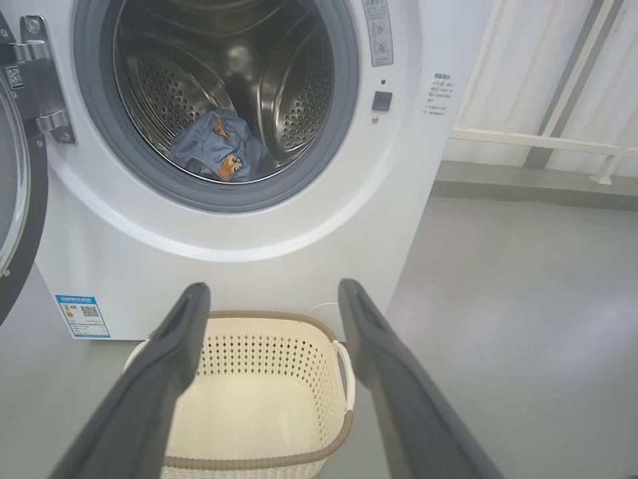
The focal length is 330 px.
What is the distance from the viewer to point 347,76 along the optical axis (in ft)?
1.218

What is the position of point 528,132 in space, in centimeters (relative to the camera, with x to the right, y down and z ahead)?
(88.0, -45.1, 143.5)

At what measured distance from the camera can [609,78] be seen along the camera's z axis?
126.6cm

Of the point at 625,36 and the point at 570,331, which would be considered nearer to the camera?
the point at 570,331

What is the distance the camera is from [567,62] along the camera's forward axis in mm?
1274

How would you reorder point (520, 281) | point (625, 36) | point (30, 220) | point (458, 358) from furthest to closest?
point (625, 36) > point (520, 281) > point (458, 358) > point (30, 220)

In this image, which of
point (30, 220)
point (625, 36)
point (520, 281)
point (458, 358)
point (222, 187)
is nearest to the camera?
point (30, 220)

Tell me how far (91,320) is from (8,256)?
14.24 inches

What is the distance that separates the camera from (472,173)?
1424 mm

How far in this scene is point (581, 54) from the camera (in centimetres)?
122.8

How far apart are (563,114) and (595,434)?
126.2cm

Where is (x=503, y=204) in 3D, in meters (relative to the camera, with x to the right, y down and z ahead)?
(0.707, -0.135, 1.318)

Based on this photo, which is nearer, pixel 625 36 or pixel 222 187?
pixel 222 187

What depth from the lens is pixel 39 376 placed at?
510 mm

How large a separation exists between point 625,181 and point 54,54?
197.4cm

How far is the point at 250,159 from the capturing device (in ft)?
1.810

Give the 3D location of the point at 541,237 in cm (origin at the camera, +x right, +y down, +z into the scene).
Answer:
(72.4, -0.8, 112.8)

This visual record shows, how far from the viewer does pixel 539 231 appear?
115.8 cm

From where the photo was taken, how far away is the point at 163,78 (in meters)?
0.634

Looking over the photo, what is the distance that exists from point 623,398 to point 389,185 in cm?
62.8

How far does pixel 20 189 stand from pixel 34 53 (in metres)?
0.163

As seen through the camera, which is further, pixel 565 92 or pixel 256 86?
pixel 565 92

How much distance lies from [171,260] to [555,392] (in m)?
0.719
